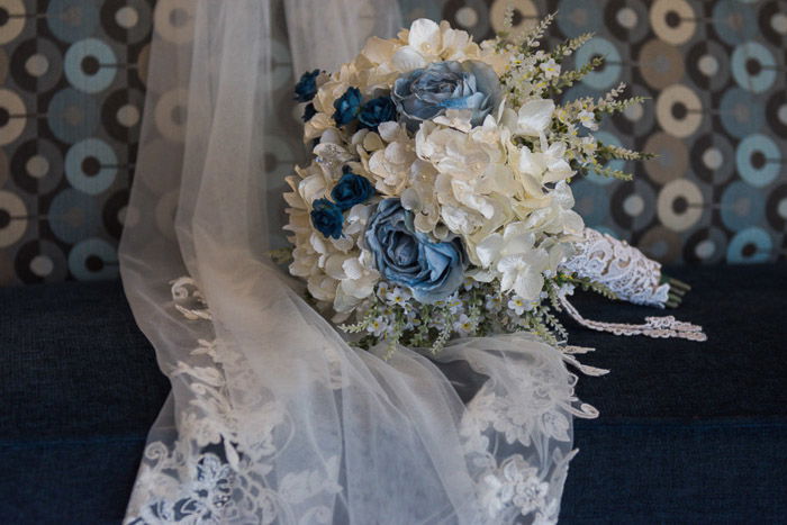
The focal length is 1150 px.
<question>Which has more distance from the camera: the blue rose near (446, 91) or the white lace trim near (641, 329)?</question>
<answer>the white lace trim</answer>
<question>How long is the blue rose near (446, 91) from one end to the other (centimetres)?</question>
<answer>8.0 cm</answer>
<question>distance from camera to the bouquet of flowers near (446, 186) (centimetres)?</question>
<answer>84.2 cm</answer>
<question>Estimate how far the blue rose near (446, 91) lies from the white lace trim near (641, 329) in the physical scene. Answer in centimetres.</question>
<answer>29.0 cm</answer>
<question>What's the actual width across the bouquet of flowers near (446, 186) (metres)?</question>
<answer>0.283 m</answer>
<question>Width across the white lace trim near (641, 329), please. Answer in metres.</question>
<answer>0.015 m</answer>
